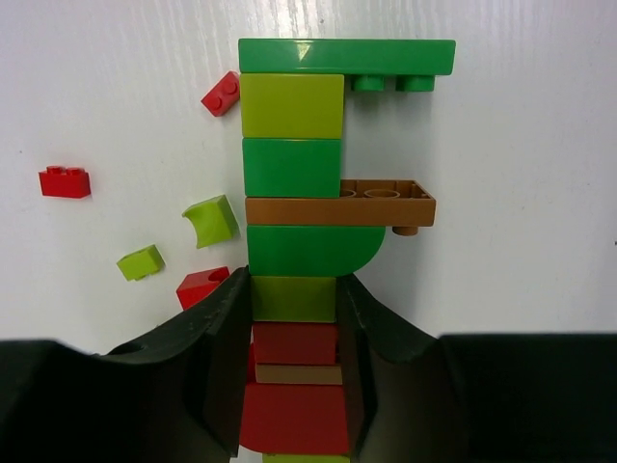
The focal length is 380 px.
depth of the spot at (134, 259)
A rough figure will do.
162 mm

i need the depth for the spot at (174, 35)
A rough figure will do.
137 mm

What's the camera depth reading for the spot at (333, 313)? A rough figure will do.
139 mm

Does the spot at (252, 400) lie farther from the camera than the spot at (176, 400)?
yes

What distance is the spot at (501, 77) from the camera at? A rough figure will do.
139 mm

